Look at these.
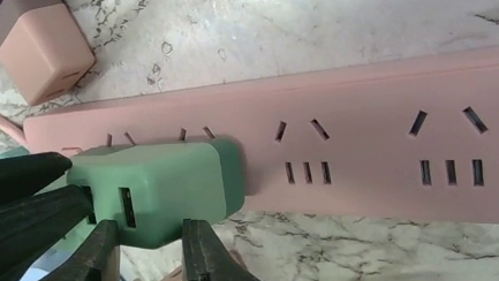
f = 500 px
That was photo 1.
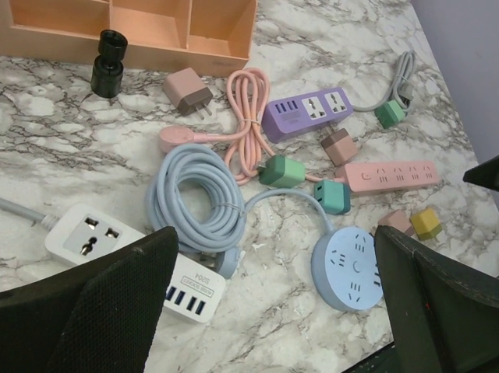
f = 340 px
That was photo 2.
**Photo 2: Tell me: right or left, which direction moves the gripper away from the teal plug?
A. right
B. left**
B

